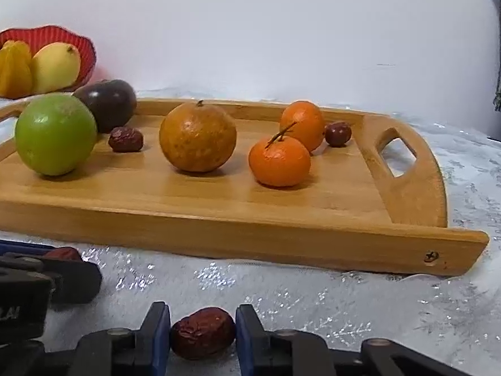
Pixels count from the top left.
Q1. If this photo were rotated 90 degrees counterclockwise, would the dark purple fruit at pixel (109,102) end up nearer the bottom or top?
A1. Bottom

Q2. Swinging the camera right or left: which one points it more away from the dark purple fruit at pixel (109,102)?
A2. Right

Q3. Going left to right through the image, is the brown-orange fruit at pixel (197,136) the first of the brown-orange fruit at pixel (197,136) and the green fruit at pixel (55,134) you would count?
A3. No

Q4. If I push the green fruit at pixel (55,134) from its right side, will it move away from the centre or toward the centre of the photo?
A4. Away from the centre

